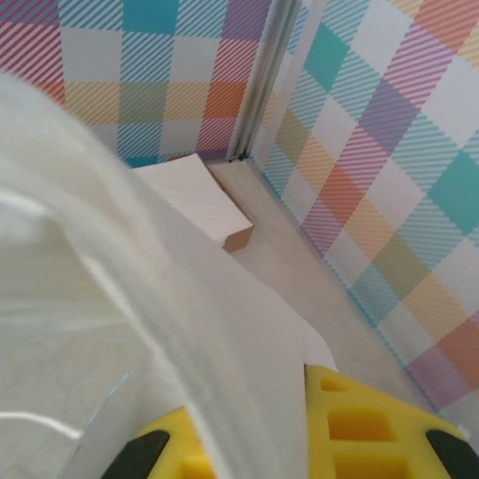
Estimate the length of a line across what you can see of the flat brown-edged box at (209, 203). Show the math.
Physical span ~ 21.6 cm
Endpoints: (164, 162), (248, 238)
Apparent span = sqrt((248 - 164)**2 + (238 - 162)**2) = 113 px
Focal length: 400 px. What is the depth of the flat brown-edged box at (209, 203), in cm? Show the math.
Distance from the camera = focal length * physical span / apparent span = 400 * 21.6 / 113 = 76.5 cm
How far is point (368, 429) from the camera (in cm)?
7.1
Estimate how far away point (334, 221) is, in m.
0.78
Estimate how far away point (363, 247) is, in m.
0.73
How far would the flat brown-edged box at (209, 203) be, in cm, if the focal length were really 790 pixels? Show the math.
Distance from the camera = focal length * physical span / apparent span = 790 * 21.6 / 113 = 151.0 cm
